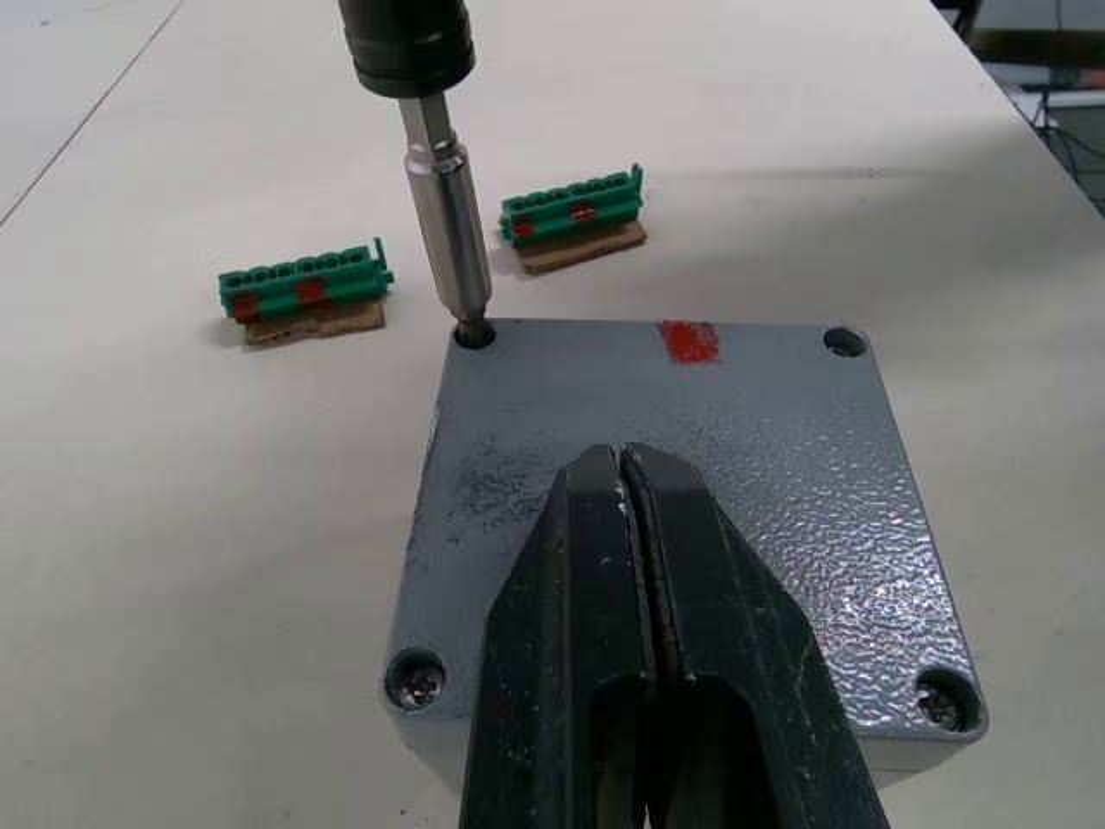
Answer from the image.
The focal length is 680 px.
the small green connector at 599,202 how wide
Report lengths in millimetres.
15 millimetres.
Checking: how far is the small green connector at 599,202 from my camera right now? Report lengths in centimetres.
21.7 centimetres.
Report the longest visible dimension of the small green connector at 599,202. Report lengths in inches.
1.9 inches.
